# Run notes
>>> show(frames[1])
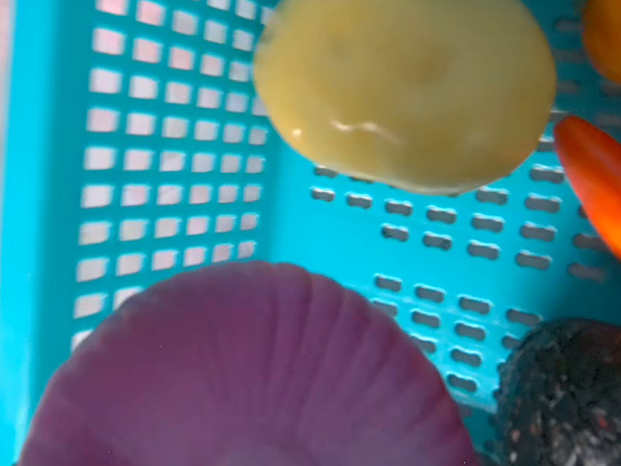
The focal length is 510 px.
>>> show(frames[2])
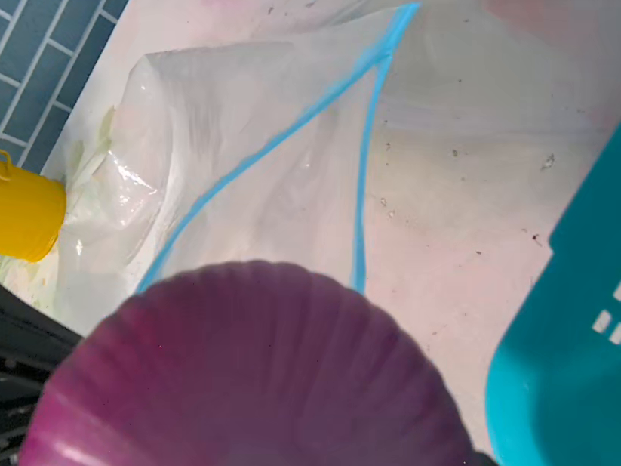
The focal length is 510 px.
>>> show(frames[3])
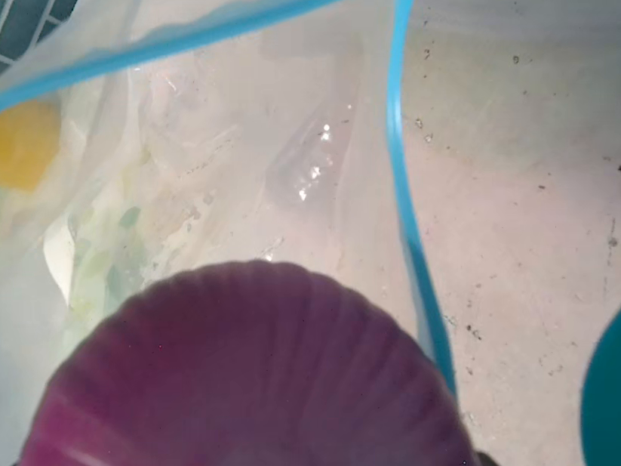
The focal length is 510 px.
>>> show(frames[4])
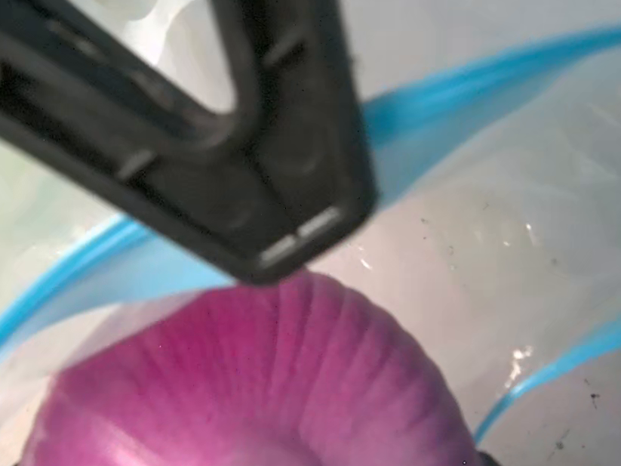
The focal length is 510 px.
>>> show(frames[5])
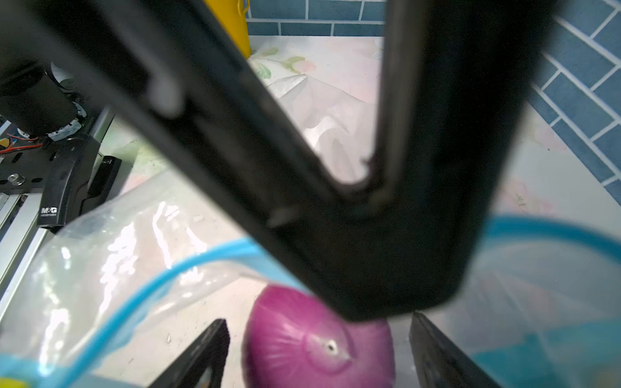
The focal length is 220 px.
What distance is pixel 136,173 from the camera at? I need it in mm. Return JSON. {"answer_mm": 279}
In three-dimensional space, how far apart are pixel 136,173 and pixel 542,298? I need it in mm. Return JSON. {"answer_mm": 490}
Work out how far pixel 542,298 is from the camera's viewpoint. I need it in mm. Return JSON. {"answer_mm": 233}
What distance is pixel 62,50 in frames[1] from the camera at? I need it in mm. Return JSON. {"answer_mm": 127}
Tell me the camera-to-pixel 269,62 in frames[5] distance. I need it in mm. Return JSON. {"answer_mm": 417}
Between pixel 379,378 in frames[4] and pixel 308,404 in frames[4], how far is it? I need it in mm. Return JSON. {"answer_mm": 11}
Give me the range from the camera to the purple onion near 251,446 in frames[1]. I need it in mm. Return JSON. {"answer_mm": 67}
